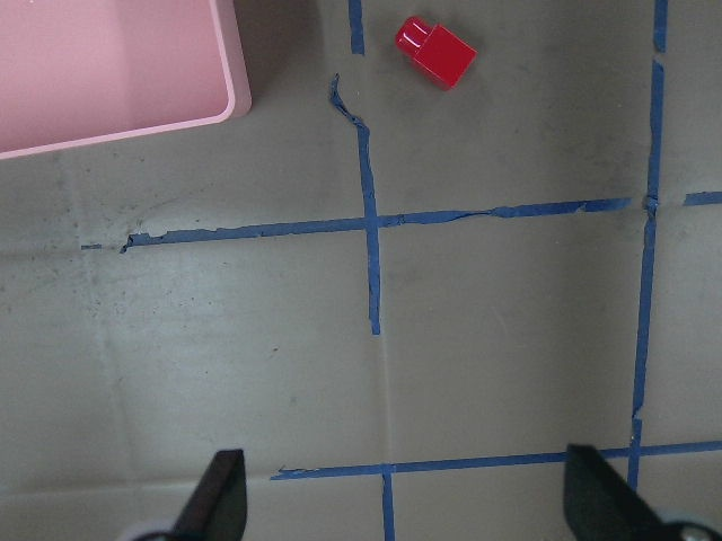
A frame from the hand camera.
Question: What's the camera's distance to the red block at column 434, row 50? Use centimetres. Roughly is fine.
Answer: around 38 centimetres

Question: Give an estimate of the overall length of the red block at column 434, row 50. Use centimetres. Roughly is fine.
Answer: around 6 centimetres

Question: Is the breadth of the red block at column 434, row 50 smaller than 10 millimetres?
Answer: no

